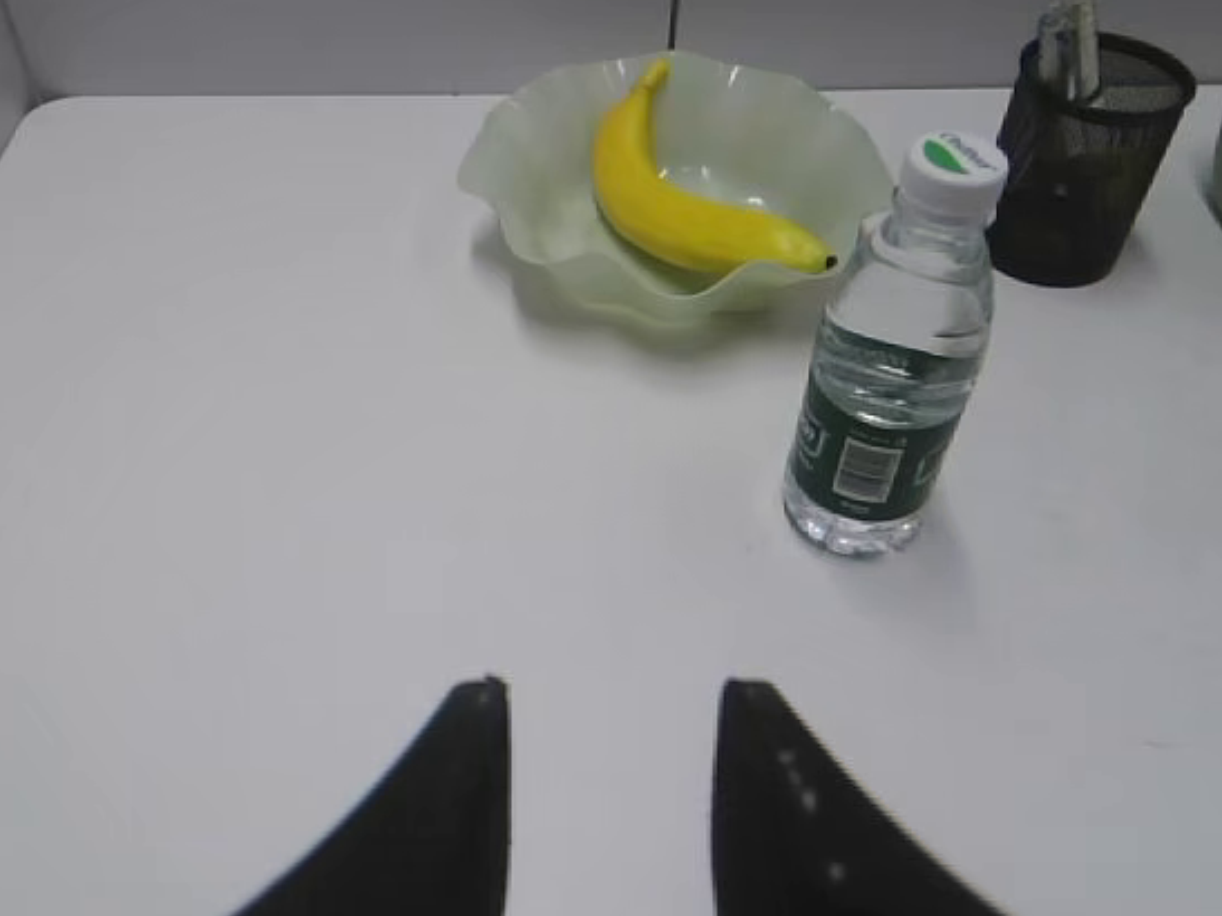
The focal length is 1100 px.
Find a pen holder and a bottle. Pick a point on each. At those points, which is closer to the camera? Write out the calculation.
Pen holder: at (1084, 159), depth: about 52.2 cm
Bottle: at (901, 342), depth: about 36.3 cm
Depths: 36.3 < 52.2
Closer: bottle
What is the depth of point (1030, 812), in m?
0.372
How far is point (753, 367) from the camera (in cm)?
52.1
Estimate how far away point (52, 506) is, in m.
0.453
